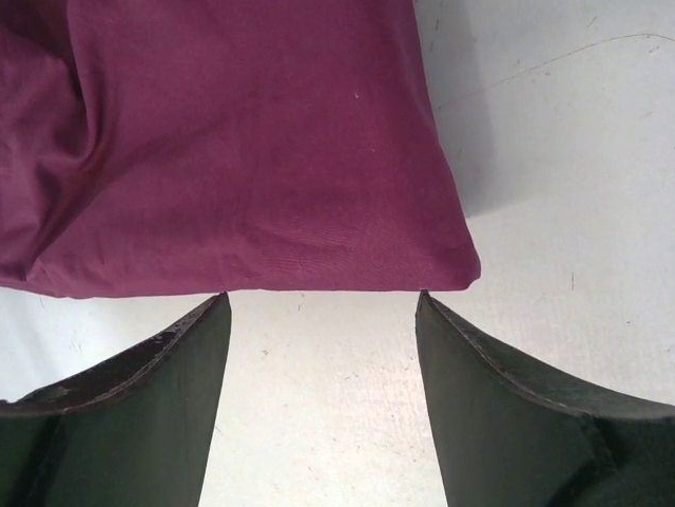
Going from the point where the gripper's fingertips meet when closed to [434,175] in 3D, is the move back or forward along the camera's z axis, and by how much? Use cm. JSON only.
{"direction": "forward", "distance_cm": 4.8}

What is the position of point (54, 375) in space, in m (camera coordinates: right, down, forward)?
(-0.358, 0.154, 0.562)

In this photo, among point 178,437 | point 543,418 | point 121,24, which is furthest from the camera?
point 121,24

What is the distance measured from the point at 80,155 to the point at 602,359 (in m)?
0.374

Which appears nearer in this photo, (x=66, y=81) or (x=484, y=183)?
(x=484, y=183)

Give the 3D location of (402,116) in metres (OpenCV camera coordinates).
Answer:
(0.027, -0.057, 0.191)

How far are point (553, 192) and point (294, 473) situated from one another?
0.301m

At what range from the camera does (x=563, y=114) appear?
0.723 ft

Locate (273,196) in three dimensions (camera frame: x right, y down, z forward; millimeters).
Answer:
(-33, -29, 233)

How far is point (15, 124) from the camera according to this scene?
1.074 ft

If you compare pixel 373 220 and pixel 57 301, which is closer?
pixel 373 220

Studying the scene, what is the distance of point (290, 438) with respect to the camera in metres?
0.374

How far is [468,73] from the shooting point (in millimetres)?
236

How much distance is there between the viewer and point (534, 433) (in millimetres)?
66

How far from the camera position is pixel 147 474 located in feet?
0.258

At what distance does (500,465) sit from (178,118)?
284 millimetres

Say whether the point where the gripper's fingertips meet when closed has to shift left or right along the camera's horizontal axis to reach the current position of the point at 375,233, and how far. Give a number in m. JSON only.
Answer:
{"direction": "right", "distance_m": 0.022}

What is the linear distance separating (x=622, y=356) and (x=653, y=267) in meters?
0.049

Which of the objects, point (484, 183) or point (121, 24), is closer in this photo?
point (484, 183)

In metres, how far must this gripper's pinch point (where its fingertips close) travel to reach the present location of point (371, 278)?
0.071

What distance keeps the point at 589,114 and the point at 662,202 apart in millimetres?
52

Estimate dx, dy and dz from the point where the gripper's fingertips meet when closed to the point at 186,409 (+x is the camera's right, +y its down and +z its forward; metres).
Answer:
(-0.029, 0.018, -0.049)

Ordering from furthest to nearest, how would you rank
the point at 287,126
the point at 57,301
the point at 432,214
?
the point at 57,301 > the point at 287,126 > the point at 432,214

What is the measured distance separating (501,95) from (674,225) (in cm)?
10.0

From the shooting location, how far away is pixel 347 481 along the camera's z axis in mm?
355

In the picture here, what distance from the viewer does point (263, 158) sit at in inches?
9.48

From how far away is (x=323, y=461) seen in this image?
0.362 m
